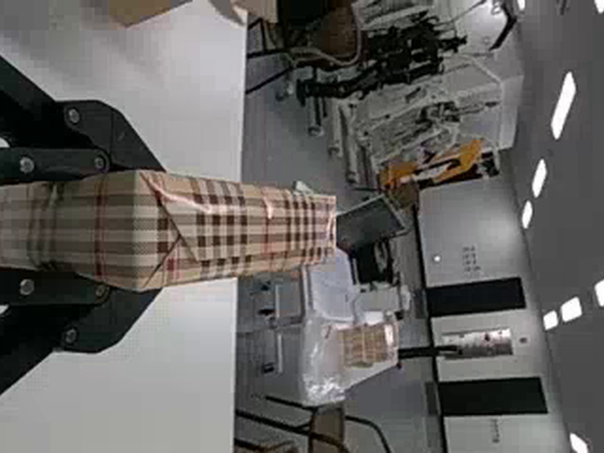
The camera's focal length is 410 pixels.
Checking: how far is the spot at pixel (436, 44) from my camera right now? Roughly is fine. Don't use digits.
ten feet
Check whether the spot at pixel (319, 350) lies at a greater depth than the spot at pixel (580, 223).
no
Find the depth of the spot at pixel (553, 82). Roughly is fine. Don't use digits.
eighteen feet
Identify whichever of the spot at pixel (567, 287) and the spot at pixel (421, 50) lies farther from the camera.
the spot at pixel (567, 287)
